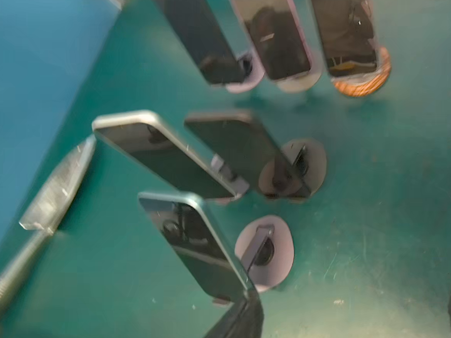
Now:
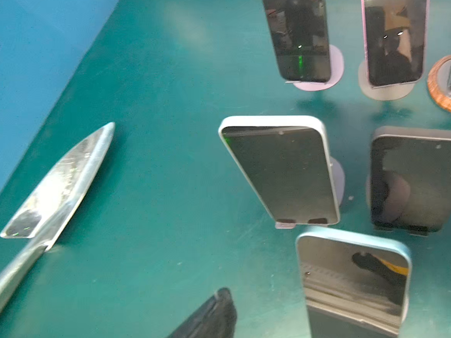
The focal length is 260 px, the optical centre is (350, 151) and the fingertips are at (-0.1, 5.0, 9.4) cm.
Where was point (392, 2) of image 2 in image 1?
[259, 12]
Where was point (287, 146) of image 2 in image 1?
[142, 136]
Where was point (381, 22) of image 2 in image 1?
[257, 29]
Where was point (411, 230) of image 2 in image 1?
[291, 198]
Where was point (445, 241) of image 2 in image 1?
[328, 206]
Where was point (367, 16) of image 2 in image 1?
[247, 25]
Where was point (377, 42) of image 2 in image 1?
[262, 44]
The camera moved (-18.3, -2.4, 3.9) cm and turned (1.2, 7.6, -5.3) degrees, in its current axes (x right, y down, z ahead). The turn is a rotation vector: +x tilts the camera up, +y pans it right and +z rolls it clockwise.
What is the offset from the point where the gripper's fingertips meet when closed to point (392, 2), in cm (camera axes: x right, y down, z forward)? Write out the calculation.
In image 1: (259, 12)
Lens distortion: small
Corrected for the turn = (259, 12) rotated by (-1.2, -7.6, 5.3) degrees = (233, 2)
Parallax in x = 233 - 392 = -159 px
Pixels from centre = 233 - 350 = -117 px
Depth = (focal length * move right - pixels from centre * move ahead) / parallax = (260 * (-18.3) - (-117) * 3.9) / (-159) = (-4758 - (-456.3)) / (-159) = -4301.7 / (-159) = 27.1 cm
Right of the camera: about 4.3 cm
Down from the camera: about -14.5 cm
Offset = (right, down, depth) - fingertips = (4.3, -14.5, 27.1) - (-0.1, 5.0, 9.4) = (4.4, -19.5, 17.7) cm
Between the fingers? no
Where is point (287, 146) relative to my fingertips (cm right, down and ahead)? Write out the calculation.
In image 1: (142, 136)
Lens distortion: small
Corrected for the turn = (142, 136) rotated by (-1.2, -7.6, 5.3) degrees = (81, 117)
Parallax in x = 81 - 287 = -206 px
Pixels from centre = 81 - 350 = -269 px
Depth = (focal length * move right - pixels from centre * move ahead) / parallax = (260 * (-18.3) - (-269) * 3.9) / (-206) = (-4758 - (-1049.1)) / (-206) = -3708.9 / (-206) = 18.0 cm
Right of the camera = (x - centre x) * depth / focal length = (287 - 350) * 18.0 / 260 = -4.4 cm
Down from the camera = (y - centre y) * depth / focal length = (146 - 151) * 18.0 / 260 = -0.3 cm
Offset = (right, down, depth) - fingertips = (-4.4, -0.3, 18.0) - (-0.1, 5.0, 9.4) = (-4.3, -5.3, 8.6) cm
Between the fingers? no
